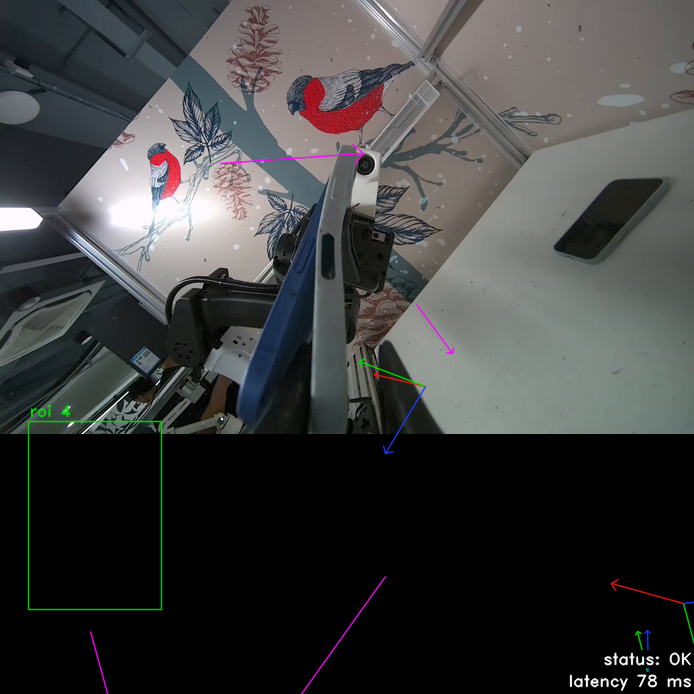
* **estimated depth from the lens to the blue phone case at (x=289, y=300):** 84 mm.
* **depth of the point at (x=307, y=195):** 743 mm.
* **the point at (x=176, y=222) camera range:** 723 mm.
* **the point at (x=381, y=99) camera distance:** 744 mm.
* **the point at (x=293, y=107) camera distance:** 734 mm.
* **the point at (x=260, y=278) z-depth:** 731 mm.
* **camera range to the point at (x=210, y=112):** 721 mm.
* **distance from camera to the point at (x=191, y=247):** 727 mm.
